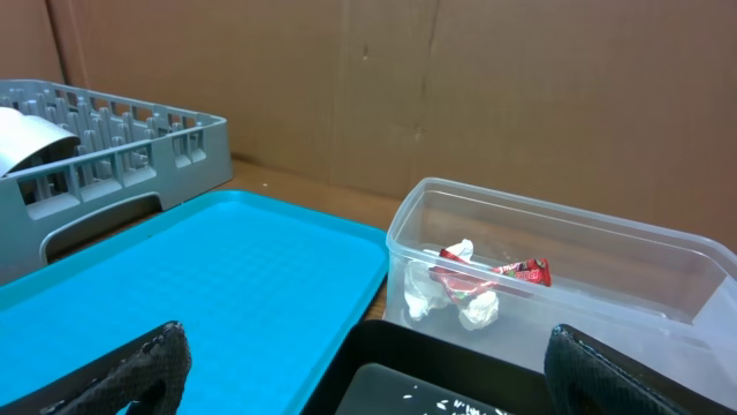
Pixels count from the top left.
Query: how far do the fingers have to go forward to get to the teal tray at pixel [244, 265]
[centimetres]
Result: 29.1 cm
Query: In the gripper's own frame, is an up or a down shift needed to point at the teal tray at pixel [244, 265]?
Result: down
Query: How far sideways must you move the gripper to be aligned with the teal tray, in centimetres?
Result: 14.1 cm to the left
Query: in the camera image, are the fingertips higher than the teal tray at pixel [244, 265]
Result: no
